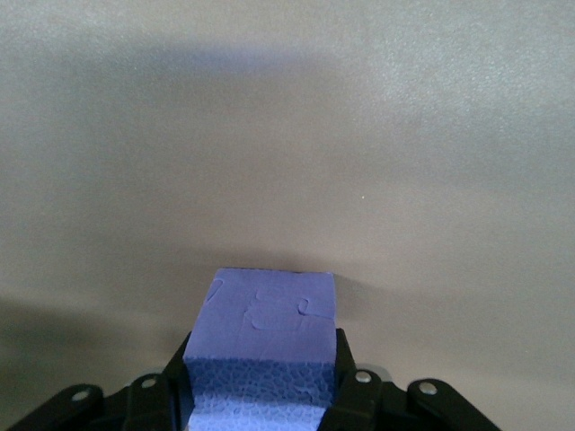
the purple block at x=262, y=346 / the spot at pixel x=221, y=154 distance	83 millimetres
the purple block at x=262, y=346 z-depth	126 millimetres
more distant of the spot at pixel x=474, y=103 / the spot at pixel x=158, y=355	the spot at pixel x=158, y=355
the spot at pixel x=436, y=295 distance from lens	179 millimetres
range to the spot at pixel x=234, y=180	161 millimetres
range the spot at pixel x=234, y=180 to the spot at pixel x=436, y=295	118 millimetres
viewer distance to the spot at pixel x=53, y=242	178 millimetres
